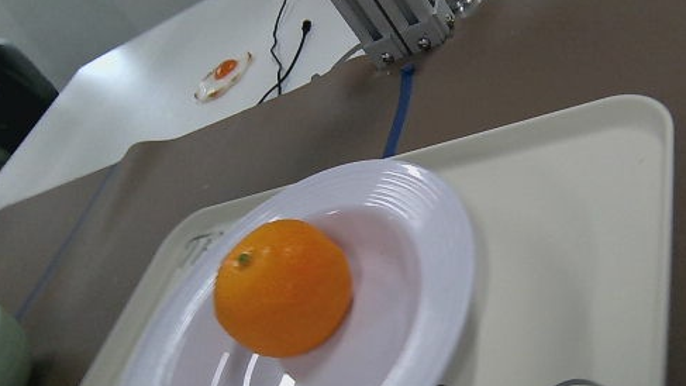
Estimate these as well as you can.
Question: Is the breadth of the orange at [285, 279] smaller than 3.5cm? True or false?
Answer: False

